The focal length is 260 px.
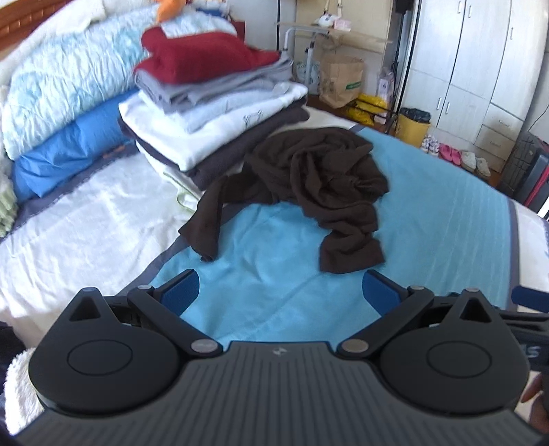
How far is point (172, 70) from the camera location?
0.32 m

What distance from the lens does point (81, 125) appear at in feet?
1.49

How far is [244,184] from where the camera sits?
17.70 inches

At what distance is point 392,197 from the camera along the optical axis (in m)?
0.48

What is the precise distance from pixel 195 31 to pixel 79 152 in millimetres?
430

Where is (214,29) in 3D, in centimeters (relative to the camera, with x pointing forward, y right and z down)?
(57.6, -18.3, -52.9)

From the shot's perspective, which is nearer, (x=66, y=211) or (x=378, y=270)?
(x=378, y=270)

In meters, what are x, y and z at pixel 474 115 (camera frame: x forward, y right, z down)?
(1.374, 1.435, -0.733)

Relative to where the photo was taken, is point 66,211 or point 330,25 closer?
point 66,211

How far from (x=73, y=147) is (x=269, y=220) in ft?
1.68

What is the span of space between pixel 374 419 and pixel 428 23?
2.00 meters

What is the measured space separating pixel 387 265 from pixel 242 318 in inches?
8.82

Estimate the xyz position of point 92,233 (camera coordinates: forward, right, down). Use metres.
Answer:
(0.385, -0.346, 0.034)

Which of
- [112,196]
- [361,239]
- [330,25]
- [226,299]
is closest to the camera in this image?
[226,299]

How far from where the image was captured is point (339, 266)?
35.2 cm

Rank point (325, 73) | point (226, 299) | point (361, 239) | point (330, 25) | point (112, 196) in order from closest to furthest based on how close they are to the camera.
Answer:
point (226, 299)
point (361, 239)
point (112, 196)
point (330, 25)
point (325, 73)

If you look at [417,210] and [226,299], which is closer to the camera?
[226,299]

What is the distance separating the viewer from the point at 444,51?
1.22 meters

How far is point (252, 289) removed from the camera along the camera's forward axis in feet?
1.08

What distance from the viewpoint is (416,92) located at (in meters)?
1.53

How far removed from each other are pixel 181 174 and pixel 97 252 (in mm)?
206

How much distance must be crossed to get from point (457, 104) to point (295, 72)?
1.23 m

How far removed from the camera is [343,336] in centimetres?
28.4
